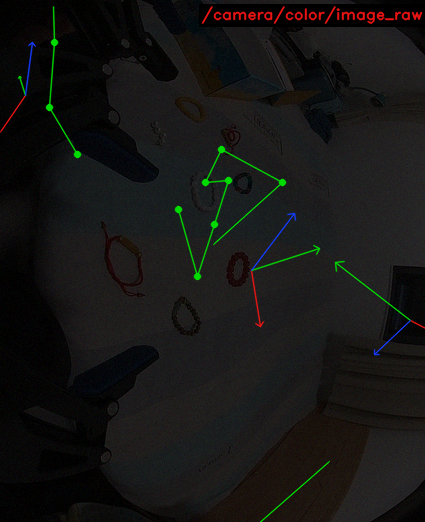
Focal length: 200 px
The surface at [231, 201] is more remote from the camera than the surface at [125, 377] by 32.7 cm.
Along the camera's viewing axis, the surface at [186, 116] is 29.4 cm out.
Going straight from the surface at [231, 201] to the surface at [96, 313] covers 32.4 cm.
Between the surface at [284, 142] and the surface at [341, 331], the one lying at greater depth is the surface at [341, 331].
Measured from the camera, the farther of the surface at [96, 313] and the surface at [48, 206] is the surface at [96, 313].
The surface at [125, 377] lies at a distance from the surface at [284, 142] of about 84.4 cm.
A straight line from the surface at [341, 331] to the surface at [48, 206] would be 147.7 cm long.
